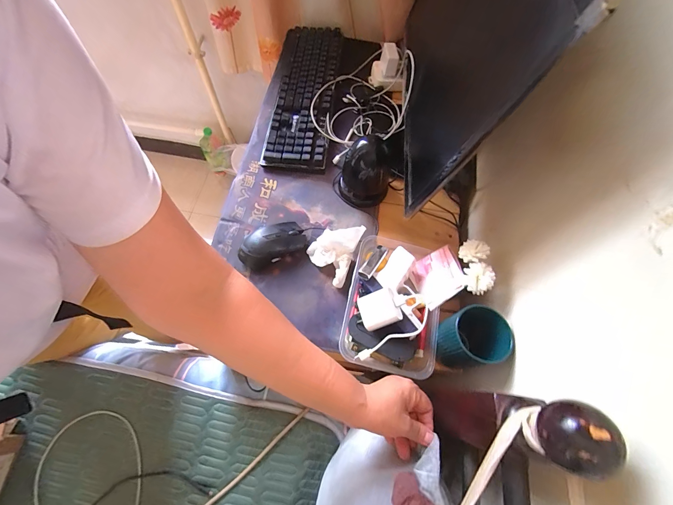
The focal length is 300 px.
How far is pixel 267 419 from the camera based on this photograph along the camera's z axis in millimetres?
575

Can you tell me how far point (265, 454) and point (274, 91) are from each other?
748mm

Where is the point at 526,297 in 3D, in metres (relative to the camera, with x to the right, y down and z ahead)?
(0.259, 0.061, 0.407)

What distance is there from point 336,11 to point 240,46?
0.284m

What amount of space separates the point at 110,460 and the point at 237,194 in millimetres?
542

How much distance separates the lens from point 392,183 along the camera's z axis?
1.991 ft

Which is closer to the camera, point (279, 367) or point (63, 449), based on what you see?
point (279, 367)

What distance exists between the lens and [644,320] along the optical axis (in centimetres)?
32.7

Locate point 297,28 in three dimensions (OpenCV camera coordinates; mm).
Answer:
(-99, -563, 749)

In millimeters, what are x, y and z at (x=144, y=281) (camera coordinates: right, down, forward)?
(-162, 24, 252)

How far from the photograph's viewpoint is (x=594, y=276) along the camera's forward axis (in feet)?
1.131

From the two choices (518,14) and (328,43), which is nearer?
(518,14)

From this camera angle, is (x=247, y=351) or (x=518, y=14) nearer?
(x=247, y=351)

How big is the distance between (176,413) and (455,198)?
2.254 ft

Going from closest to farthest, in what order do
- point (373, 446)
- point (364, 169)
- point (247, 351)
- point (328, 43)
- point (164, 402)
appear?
1. point (247, 351)
2. point (373, 446)
3. point (364, 169)
4. point (164, 402)
5. point (328, 43)

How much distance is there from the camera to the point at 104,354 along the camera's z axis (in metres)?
0.620

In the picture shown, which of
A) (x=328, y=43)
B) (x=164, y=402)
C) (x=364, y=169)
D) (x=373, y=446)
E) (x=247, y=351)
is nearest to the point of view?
(x=247, y=351)

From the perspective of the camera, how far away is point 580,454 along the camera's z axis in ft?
0.672

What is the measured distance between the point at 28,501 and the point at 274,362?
0.615 m

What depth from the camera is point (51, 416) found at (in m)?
0.571

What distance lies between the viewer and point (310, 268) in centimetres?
52.2

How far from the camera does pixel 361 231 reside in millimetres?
478

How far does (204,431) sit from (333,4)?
996 millimetres
